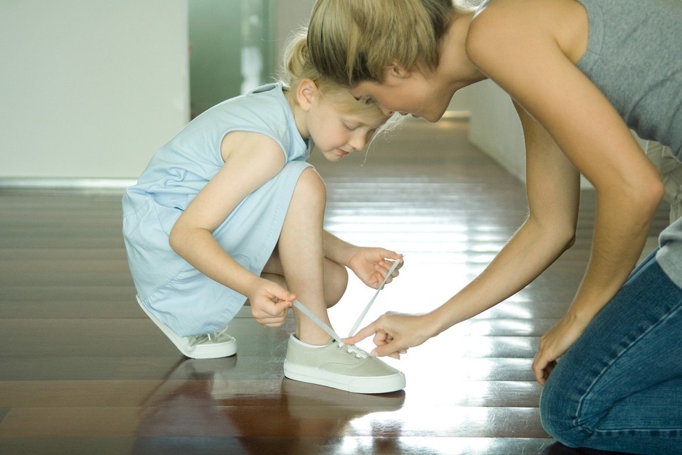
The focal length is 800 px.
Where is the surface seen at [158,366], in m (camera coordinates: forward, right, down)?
(1.39, -0.32, 0.24)

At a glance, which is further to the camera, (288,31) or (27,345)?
(288,31)

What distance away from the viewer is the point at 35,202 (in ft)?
10.1

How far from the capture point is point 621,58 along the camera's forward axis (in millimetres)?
956

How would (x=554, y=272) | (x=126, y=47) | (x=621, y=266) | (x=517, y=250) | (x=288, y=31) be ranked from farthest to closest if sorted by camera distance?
(x=288, y=31) > (x=126, y=47) > (x=554, y=272) > (x=517, y=250) > (x=621, y=266)

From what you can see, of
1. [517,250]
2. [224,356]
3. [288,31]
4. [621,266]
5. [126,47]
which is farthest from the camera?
[288,31]

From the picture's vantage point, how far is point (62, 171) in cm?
353

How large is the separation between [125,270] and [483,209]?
5.00 feet

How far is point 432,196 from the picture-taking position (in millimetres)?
3402

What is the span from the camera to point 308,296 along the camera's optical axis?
52.9 inches

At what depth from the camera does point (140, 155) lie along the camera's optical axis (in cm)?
354

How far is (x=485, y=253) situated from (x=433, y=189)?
1243mm

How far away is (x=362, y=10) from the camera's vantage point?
1049 mm

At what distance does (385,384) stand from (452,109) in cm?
706

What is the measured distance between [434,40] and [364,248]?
495 mm

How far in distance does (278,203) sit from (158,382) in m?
0.35

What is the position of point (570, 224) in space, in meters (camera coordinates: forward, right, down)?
(1.20, 0.34, -0.01)

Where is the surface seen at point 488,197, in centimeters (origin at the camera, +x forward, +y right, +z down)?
(337, 62, -12)

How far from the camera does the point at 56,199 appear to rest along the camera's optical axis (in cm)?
316

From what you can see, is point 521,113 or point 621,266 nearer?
point 621,266

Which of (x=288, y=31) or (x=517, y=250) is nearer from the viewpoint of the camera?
(x=517, y=250)

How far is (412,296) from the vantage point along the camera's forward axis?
1.91 m

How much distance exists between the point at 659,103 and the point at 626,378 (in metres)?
0.35
